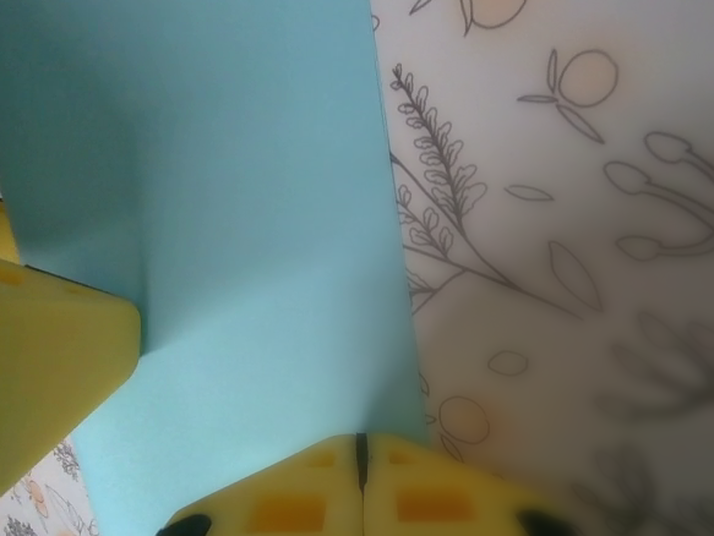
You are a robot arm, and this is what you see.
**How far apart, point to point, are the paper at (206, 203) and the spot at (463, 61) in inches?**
2.2 inches.

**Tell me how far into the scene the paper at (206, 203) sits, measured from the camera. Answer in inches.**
3.8 inches.

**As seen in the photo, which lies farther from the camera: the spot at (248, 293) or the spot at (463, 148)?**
The spot at (248, 293).

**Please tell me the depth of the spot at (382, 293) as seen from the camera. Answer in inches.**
3.3 inches.

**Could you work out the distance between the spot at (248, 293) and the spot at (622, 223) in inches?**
2.7 inches.

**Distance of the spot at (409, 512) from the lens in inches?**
2.8 inches.

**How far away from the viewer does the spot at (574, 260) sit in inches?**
2.6 inches.

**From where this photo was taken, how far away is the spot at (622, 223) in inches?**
2.4 inches.

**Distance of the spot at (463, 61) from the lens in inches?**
2.7 inches.

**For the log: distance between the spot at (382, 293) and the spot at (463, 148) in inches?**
1.1 inches.

